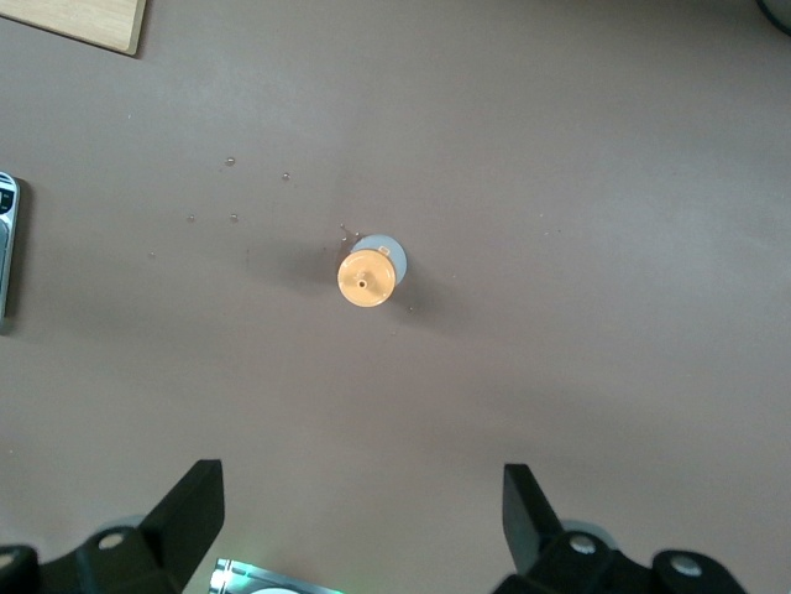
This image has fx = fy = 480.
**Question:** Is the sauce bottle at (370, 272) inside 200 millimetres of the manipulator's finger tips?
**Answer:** no

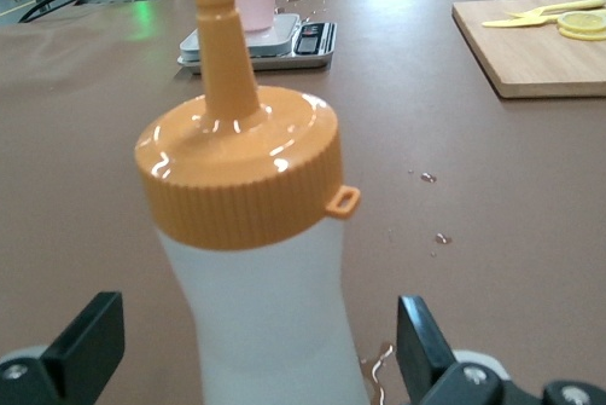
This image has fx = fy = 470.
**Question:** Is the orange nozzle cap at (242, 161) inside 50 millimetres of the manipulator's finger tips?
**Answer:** no

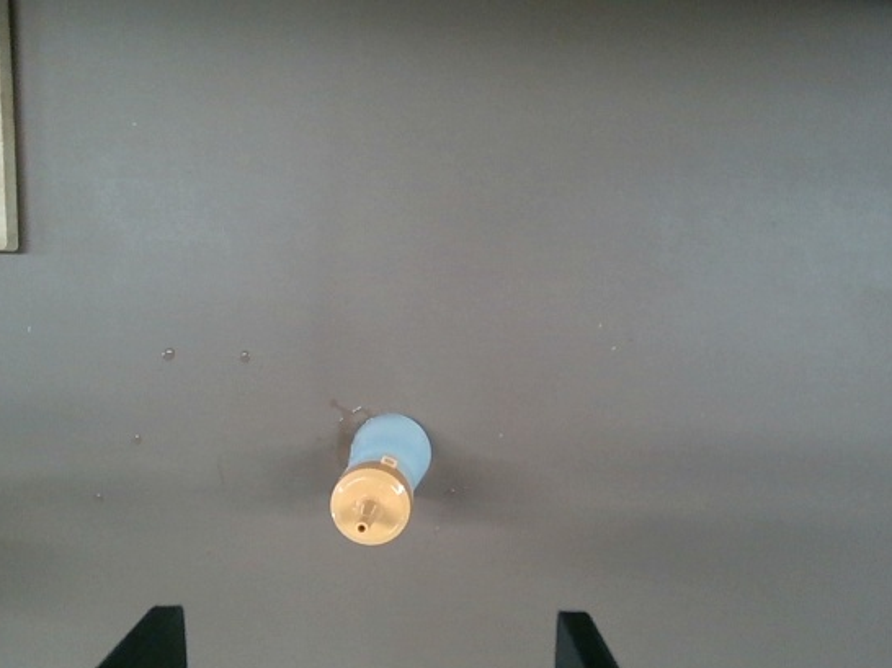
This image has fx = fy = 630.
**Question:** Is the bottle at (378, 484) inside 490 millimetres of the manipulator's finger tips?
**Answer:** yes

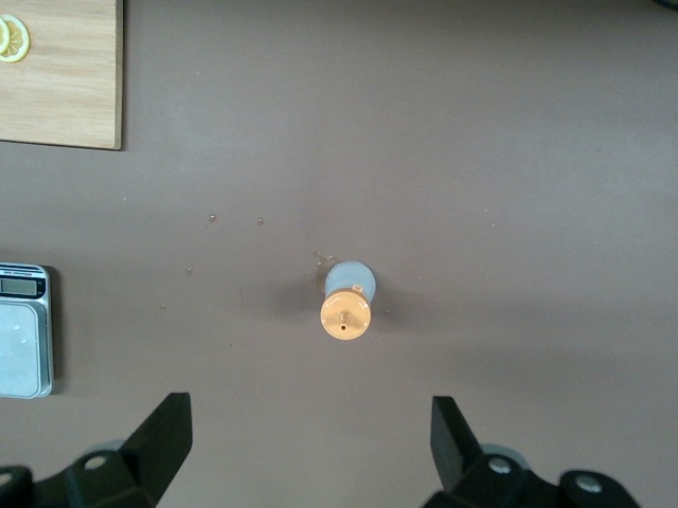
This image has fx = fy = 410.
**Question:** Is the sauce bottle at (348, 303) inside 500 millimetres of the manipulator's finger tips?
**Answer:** yes

